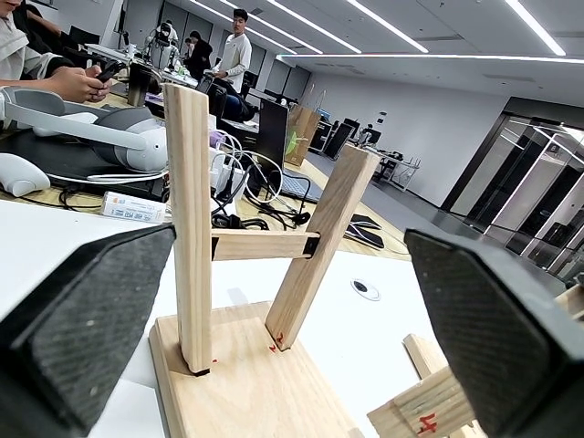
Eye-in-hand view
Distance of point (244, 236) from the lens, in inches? 8.3 in
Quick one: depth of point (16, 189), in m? 0.364 m
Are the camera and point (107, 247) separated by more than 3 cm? yes
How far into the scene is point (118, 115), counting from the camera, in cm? 47.2 cm
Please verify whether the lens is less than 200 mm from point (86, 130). no
